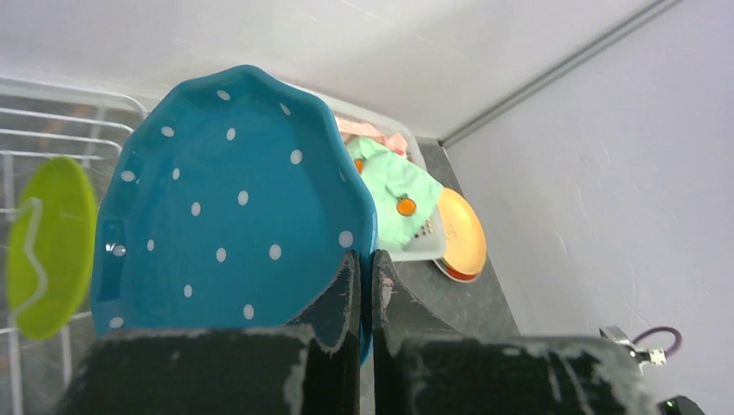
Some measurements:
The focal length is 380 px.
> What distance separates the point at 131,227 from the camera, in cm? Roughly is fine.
It's roughly 22 cm from the lens.
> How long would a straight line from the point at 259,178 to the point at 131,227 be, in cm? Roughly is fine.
I get 10 cm.
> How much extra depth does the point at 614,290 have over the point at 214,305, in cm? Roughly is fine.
Looks like 60 cm.
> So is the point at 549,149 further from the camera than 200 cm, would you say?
no
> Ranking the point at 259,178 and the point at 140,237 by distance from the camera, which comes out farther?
the point at 140,237
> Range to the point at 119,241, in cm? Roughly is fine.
Looks like 22 cm.
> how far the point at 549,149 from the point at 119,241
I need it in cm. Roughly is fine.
Close to 87 cm.
